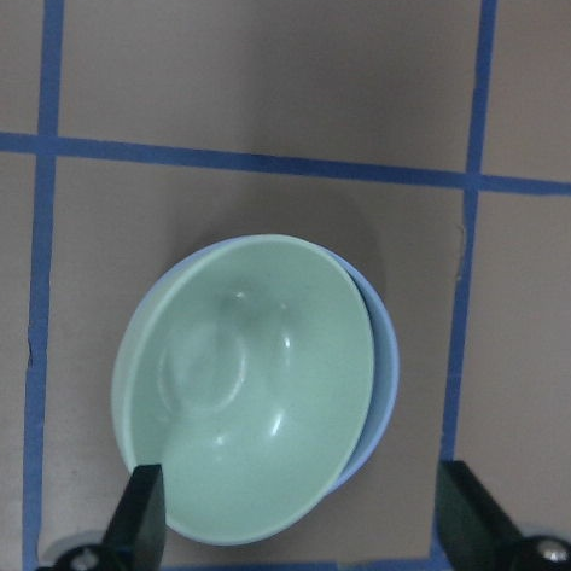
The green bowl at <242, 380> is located 0.154 m from the end effector's fingertips.
